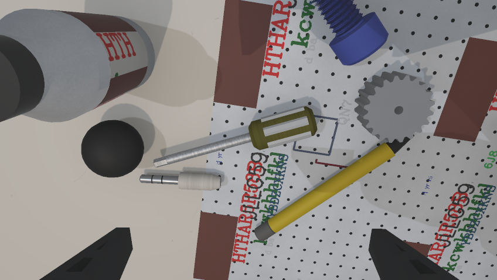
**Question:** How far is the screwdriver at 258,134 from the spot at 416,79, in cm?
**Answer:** 10.4

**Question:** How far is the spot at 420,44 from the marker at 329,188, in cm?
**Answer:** 11.5

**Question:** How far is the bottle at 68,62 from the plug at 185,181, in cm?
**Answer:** 12.5

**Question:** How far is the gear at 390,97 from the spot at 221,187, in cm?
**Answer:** 13.7

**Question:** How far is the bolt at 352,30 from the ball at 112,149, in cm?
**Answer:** 16.2

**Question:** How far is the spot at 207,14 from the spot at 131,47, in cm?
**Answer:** 5.7

